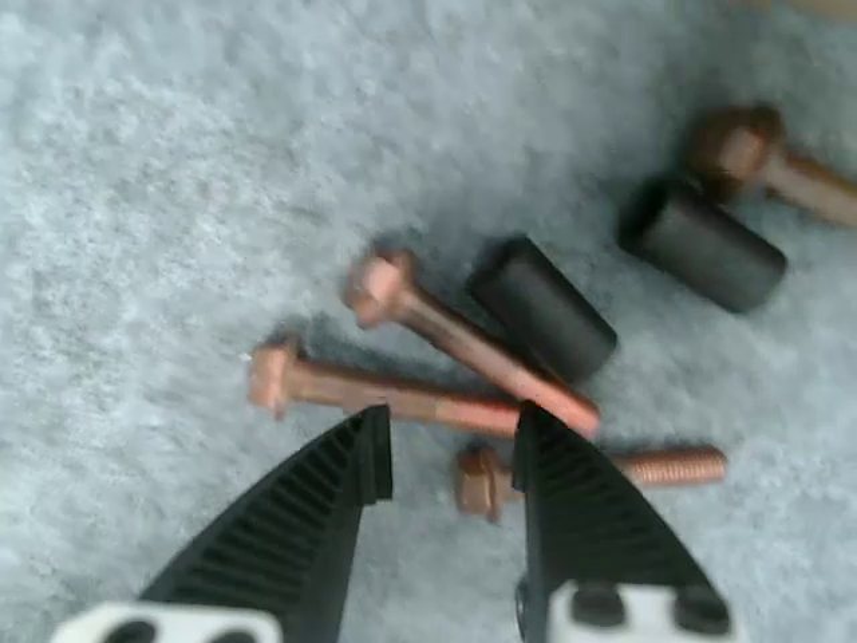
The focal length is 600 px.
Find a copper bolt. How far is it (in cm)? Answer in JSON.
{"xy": [284, 378], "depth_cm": 13.6}
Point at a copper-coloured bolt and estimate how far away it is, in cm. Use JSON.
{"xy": [382, 294], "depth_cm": 12.9}
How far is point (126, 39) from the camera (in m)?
0.122
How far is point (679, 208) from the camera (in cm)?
12.7
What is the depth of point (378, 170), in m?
0.135
